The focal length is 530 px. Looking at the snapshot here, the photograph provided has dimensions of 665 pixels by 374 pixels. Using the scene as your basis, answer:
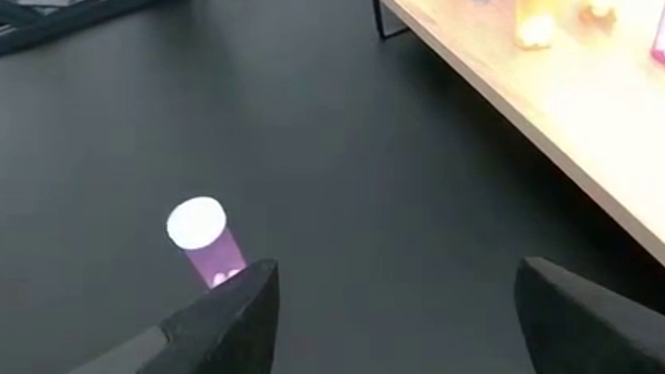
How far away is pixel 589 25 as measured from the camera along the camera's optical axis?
314 millimetres

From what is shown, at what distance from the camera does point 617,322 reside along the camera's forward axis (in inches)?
2.85

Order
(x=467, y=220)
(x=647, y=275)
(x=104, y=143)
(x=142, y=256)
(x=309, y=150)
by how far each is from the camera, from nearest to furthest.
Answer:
1. (x=647, y=275)
2. (x=467, y=220)
3. (x=142, y=256)
4. (x=309, y=150)
5. (x=104, y=143)

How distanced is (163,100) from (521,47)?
0.276 meters

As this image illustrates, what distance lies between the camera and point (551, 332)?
0.089 metres

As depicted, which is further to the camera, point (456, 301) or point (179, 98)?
point (179, 98)

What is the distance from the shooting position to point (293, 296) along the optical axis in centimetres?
27.6

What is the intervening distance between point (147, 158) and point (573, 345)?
0.347 meters

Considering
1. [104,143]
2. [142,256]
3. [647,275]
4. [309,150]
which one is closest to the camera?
[647,275]

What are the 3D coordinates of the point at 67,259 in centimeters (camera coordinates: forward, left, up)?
(32.7, 16.4, -4.5)

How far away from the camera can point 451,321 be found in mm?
249

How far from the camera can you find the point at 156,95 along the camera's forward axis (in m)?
0.435

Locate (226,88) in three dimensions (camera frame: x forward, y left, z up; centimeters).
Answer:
(42.1, 8.4, 7.8)

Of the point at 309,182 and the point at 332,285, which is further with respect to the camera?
the point at 309,182

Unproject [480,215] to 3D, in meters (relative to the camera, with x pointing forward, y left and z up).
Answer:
(0.288, -0.082, -0.016)

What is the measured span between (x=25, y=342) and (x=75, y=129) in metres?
0.192

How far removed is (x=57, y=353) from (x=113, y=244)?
72 millimetres

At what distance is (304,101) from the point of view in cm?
39.0

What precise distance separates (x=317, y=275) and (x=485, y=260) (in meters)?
0.088

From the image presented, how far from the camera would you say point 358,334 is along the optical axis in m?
0.254

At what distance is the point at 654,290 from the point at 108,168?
348 millimetres

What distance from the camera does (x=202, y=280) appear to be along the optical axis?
29.5cm

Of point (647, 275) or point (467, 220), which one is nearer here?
point (647, 275)
